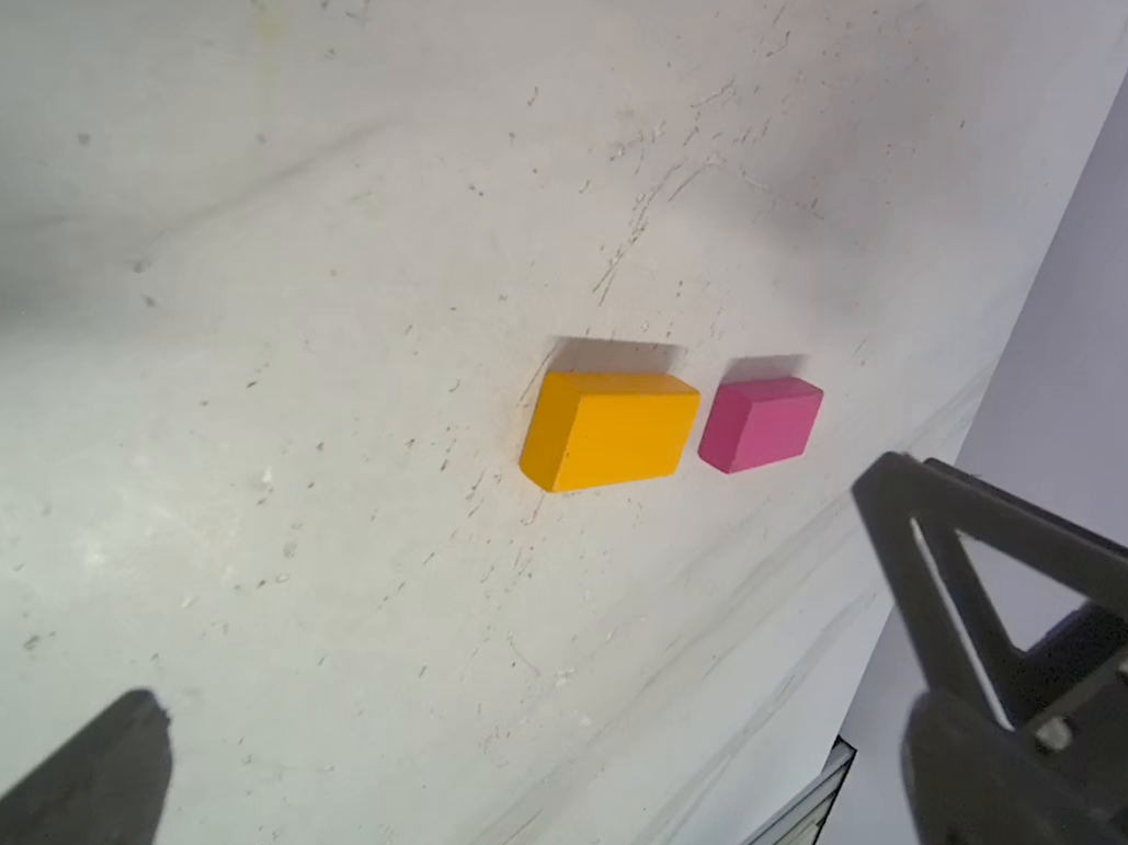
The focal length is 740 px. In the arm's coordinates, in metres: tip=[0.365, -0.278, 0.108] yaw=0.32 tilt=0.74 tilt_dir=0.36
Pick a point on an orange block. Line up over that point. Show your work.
Orange block: pixel (608, 422)
Where the gripper would land: (261, 431)
Error right in the image ≈ 0.090 m
Error up in the image ≈ -0.031 m
Image right, in the arm's axes = (cos(yaw), sin(yaw)) = (cos(0.32), sin(0.32)) = (0.949, 0.315)
Image up, in the arm's axes = (-sin(yaw), cos(yaw)) = (-0.315, 0.949)
Move = error right · image right + error up · image up = 0.090 · (0.949, 0.315) + (-0.031) · (-0.315, 0.949) = (0.095, -0.001) m
Target = tip + move = (0.365, -0.278) + (0.095, -0.001) = (0.460, -0.279) m
Length of the move = √(0.095² + (-0.001)²) = 0.095 m
Lined up to begin with (within 0.02 m)? 0.095 ≥ 0.02, so no
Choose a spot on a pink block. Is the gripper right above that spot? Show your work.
Pink block: pixel (762, 413)
Where the gripper would land: (261, 431)
Error right in the image ≈ 0.175 m
Error up in the image ≈ -0.064 m (measured parallel to the ground, though from here the point appears above the landing spot)
Image right, in the arm's axes = (cos(yaw), sin(yaw)) = (cos(0.32), sin(0.32)) = (0.949, 0.315)
Image up, in the arm's axes = (-sin(yaw), cos(yaw)) = (-0.315, 0.949)
Move = error right · image right + error up · image up = 0.175 · (0.949, 0.315) + (-0.064) · (-0.315, 0.949) = (0.186, -0.006) m
Target = tip + move = (0.365, -0.278) + (0.186, -0.006) = (0.551, -0.284) m
Length of the move = √(0.186² + (-0.006)²) = 0.186 m
Lined up (within 0.02 m)? 0.186 ≥ 0.02, so no
